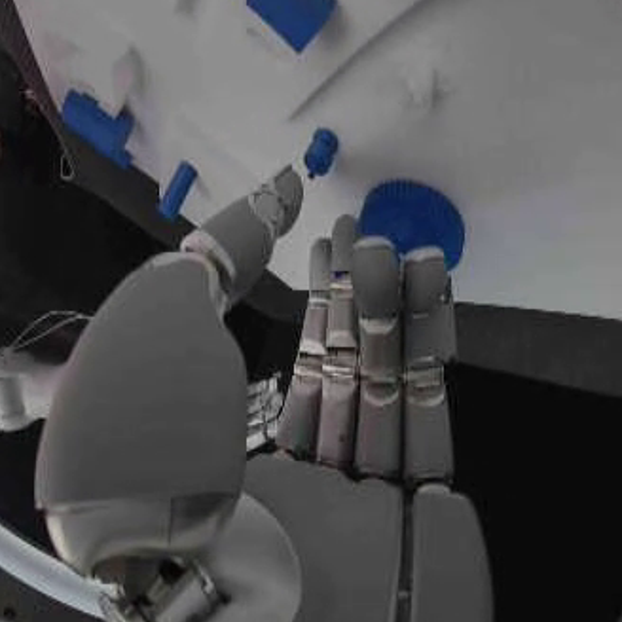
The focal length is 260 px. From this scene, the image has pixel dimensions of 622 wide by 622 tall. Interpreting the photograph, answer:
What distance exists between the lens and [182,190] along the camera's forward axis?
164 millimetres

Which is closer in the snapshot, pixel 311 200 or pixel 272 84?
pixel 272 84

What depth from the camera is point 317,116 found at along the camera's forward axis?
0.111m

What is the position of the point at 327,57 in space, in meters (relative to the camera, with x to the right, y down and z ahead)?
(0.009, -0.073, 0.076)

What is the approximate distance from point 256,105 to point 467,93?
95 mm

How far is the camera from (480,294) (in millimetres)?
162

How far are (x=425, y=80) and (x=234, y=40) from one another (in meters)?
0.077

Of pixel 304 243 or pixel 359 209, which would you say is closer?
pixel 359 209

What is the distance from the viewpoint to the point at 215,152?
153mm

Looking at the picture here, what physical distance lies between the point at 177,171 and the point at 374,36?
155 millimetres

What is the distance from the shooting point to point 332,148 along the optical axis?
11.7 centimetres

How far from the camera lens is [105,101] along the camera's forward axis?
0.377 feet

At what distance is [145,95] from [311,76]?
0.131m

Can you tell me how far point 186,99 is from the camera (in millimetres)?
122

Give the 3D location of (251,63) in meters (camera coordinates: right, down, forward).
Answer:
(-0.023, -0.088, 0.090)

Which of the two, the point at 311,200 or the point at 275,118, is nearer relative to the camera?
the point at 275,118

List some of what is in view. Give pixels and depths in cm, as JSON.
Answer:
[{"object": "tiny blue peg", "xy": [319, 148], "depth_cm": 11.4}, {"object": "round blue gear", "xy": [410, 213], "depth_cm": 11.9}]

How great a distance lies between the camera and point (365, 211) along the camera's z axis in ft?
0.457
